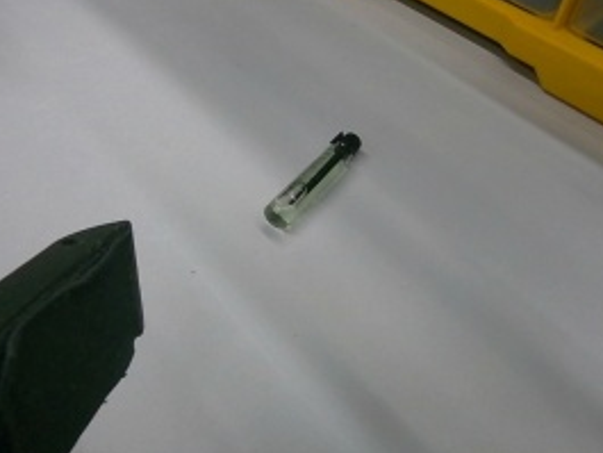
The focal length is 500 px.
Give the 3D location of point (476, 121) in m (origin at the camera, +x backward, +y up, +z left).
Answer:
(-0.218, 0.048, -0.080)

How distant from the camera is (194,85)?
0.228 meters

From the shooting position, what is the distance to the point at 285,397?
13.9cm

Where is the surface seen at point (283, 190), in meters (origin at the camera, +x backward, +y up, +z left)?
(-0.179, 0.013, 0.006)

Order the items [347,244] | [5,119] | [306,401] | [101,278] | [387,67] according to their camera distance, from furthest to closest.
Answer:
1. [387,67]
2. [5,119]
3. [347,244]
4. [306,401]
5. [101,278]

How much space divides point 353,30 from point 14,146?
172 mm

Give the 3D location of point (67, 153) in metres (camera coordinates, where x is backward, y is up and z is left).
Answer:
(-0.197, 0.028, 0.090)

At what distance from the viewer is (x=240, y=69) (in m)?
0.237

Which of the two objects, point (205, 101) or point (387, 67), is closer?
point (205, 101)

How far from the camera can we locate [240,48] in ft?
0.816

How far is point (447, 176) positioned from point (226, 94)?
0.105 meters

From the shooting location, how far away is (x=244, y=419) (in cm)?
13.5

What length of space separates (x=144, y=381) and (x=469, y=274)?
0.107m

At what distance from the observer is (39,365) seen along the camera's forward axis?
0.208 feet

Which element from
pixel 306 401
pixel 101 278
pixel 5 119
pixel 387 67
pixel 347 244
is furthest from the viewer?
pixel 387 67

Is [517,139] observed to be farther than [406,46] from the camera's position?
No

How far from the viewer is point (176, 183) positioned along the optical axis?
18.9 cm

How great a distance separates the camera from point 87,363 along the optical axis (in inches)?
2.92

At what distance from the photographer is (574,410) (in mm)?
137

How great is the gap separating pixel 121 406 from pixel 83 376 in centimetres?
7.0

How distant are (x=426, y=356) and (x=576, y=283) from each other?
0.063 metres

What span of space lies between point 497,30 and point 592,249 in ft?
0.415
